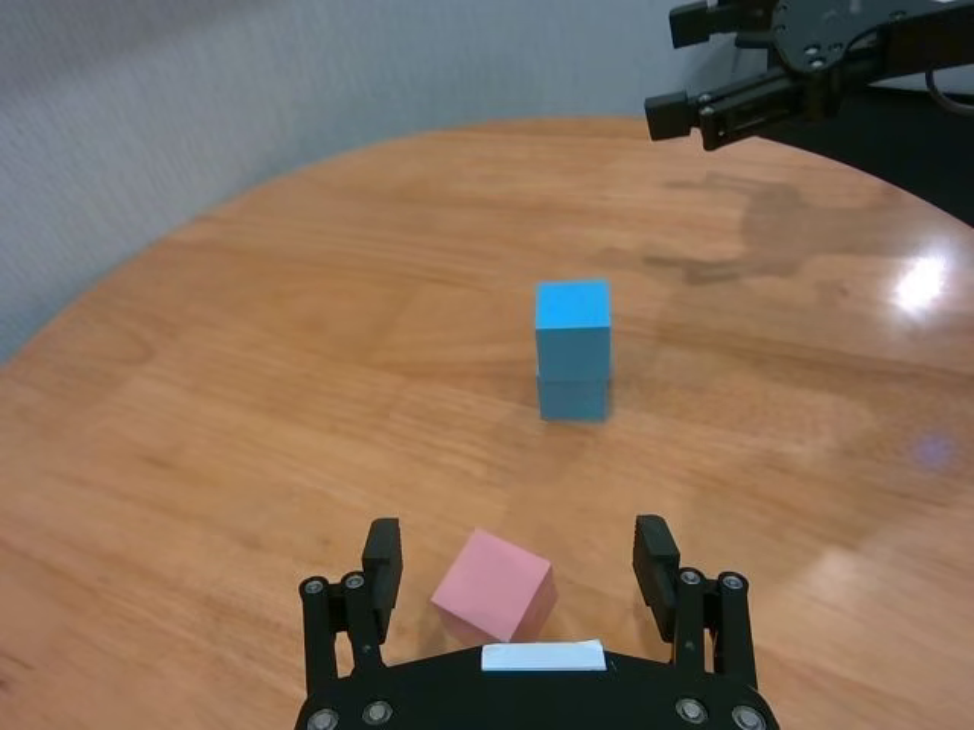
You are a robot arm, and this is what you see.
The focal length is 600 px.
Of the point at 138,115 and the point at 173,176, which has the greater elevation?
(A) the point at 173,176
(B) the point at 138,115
B
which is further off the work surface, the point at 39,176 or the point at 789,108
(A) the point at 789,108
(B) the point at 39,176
A
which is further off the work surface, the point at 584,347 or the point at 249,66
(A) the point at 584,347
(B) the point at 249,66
B
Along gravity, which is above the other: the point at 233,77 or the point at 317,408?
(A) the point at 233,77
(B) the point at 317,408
A
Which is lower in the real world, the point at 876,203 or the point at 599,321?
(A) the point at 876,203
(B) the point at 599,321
A
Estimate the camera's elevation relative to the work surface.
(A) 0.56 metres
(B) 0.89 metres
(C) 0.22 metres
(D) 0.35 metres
C
